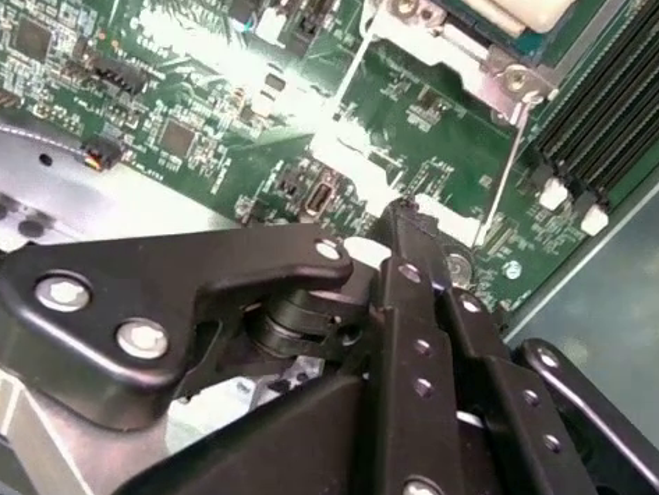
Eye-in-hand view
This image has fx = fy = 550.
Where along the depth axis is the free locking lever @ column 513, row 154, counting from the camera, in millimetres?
205 millimetres
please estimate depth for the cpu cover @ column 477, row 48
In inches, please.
7.3 inches
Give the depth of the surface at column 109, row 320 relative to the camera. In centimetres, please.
7.3 centimetres
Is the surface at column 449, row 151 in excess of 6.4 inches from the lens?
Yes
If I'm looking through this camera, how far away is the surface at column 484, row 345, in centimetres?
11.5 centimetres
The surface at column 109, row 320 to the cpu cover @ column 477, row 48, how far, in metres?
0.157 metres
